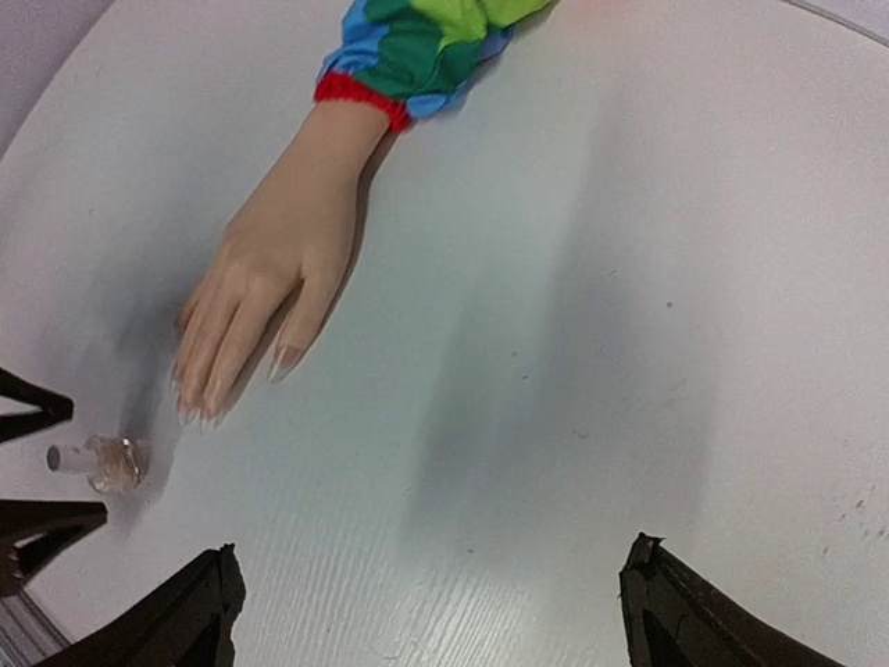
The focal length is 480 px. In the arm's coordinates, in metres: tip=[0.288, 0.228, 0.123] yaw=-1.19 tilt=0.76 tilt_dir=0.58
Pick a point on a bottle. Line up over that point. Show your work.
Bottle: pixel (113, 464)
Spot straight below the gripper: (488, 515)
Error right in the picture ≈ -0.213 m
Error up in the picture ≈ 0.015 m
Picture right, in the arm's axes = (cos(yaw), sin(yaw)) = (cos(-1.19), sin(-1.19)) = (0.372, -0.928)
Picture up, in the arm's axes = (-sin(yaw), cos(yaw)) = (0.928, 0.372)
Move = error right × picture right + error up × picture up = -0.213 × (0.372, -0.928) + 0.015 × (0.928, 0.372) = (-0.065, 0.203) m
Target = tip + move = (0.288, 0.228) + (-0.065, 0.203) = (0.223, 0.431) m
Distance to move = √((-0.065)² + 0.203²) = 0.213 m
Lined up before the move (within 0.02 m)? 0.213 ≥ 0.02, so no
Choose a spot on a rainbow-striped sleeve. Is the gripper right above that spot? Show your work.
Rainbow-striped sleeve: pixel (409, 56)
Spot straight below the gripper: (488, 515)
Error right in the picture ≈ -0.029 m
Error up in the picture ≈ 0.236 m
Picture right, in the arm's axes = (cos(yaw), sin(yaw)) = (cos(-1.19), sin(-1.19)) = (0.372, -0.928)
Picture up, in the arm's axes = (-sin(yaw), cos(yaw)) = (0.928, 0.372)
Move = error right × picture right + error up × picture up = -0.029 × (0.372, -0.928) + 0.236 × (0.928, 0.372) = (0.208, 0.115) m
Target = tip + move = (0.288, 0.228) + (0.208, 0.115) = (0.496, 0.343) m
Distance to move = √(0.208² + 0.115²) = 0.238 m
Lined up (within 0.02 m)? 0.238 ≥ 0.02, so no
